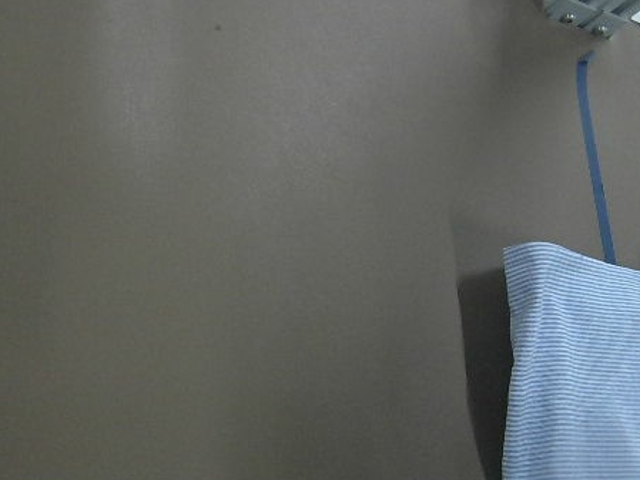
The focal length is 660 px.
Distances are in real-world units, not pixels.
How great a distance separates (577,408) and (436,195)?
142 millimetres

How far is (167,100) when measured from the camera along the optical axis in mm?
340

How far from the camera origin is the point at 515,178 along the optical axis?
435 mm

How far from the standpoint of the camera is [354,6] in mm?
421

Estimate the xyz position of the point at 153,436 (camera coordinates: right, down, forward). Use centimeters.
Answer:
(-7.2, 8.5, 28.5)

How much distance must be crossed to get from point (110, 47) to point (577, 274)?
29.1 centimetres

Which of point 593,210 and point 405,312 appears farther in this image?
point 593,210

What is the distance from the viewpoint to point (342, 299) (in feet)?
1.144

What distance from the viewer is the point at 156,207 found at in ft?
1.047

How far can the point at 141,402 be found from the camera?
11.32 inches

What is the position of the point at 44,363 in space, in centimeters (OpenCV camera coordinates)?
(-11.5, 5.2, 27.5)

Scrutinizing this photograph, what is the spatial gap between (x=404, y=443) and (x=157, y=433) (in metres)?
0.126

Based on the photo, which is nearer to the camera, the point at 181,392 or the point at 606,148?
the point at 181,392

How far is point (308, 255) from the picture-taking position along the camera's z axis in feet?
1.141

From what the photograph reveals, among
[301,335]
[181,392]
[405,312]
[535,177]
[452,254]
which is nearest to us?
[181,392]

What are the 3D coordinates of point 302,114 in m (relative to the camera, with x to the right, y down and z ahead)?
(-0.010, -0.071, 0.376)

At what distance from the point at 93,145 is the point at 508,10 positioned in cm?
32.4

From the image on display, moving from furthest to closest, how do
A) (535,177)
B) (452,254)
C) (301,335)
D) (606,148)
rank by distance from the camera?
(606,148)
(535,177)
(452,254)
(301,335)

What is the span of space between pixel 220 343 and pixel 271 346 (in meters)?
0.026

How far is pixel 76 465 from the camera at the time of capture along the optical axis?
0.268 meters

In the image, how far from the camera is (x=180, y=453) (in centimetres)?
28.8
